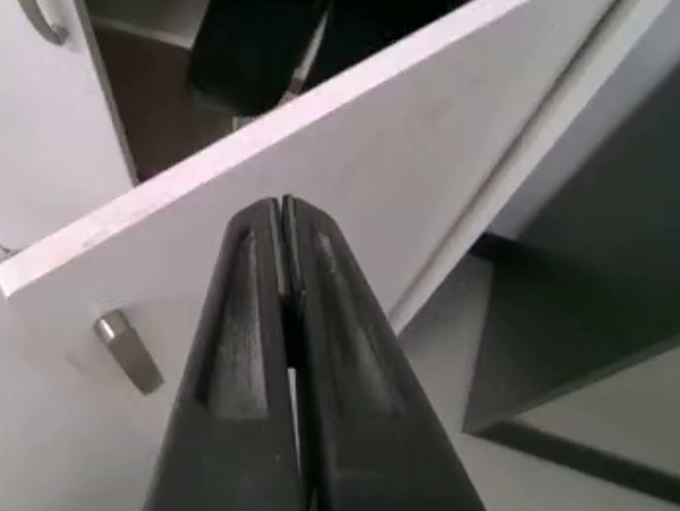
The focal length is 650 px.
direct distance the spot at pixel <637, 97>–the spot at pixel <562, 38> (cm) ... 52.4
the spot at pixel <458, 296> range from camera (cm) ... 113.1
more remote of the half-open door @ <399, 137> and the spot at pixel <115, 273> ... half-open door @ <399, 137>
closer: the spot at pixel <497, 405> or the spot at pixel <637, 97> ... spot at pixel <637, 97>
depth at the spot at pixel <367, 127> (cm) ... 26.0
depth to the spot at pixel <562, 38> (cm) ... 30.4
